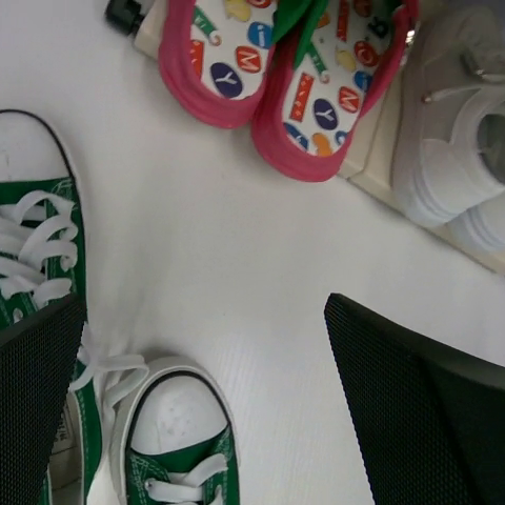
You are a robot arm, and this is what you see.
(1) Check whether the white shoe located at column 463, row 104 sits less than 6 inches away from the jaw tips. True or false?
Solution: False.
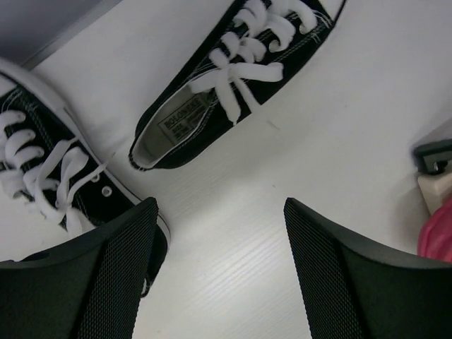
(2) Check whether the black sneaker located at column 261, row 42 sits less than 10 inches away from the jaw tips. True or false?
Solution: True.
